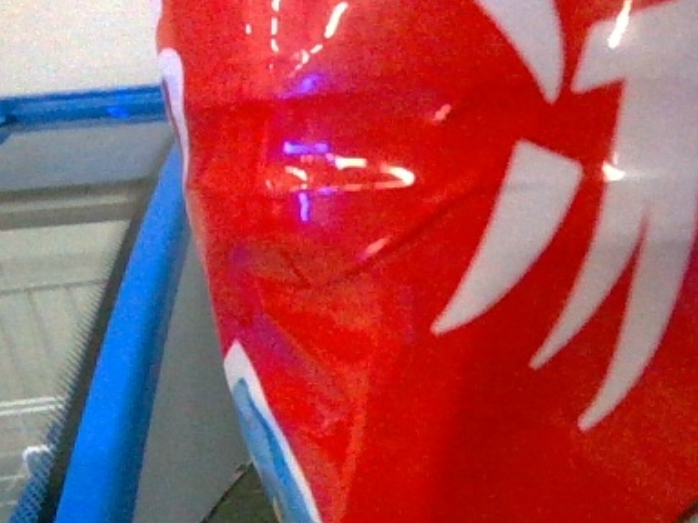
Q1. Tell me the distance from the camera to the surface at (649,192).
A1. Maybe 55 millimeters.

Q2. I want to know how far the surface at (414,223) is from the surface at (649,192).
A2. Roughly 19 millimeters.

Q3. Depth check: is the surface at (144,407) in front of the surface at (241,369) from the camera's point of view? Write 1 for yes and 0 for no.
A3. 0

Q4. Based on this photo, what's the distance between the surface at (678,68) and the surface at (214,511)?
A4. It's about 60 millimeters.

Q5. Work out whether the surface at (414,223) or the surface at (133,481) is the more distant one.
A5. The surface at (133,481) is the farther one.

